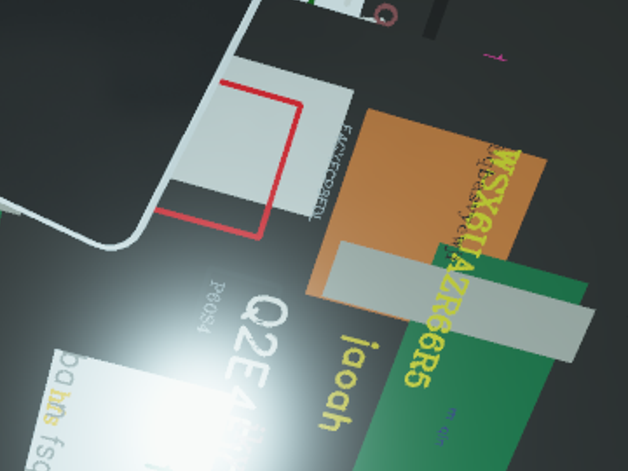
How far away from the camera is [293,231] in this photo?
247 mm

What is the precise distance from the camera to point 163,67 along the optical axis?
0.22 metres

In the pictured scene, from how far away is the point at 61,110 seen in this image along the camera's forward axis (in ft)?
0.73

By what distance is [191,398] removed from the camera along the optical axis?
0.857 feet

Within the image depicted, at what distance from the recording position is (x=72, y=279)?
0.25 metres

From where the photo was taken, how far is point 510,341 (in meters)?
0.26

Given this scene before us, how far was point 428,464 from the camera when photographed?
0.901 feet

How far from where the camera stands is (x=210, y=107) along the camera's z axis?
0.23 m

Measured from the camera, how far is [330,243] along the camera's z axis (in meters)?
0.25
